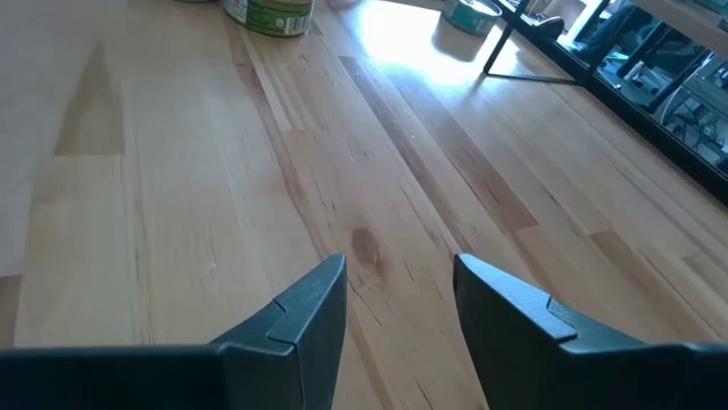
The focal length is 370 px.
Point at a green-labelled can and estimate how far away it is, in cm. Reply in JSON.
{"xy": [279, 18], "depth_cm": 33.7}
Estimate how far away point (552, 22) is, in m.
0.619
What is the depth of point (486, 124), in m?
0.371
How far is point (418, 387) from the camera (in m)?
0.171
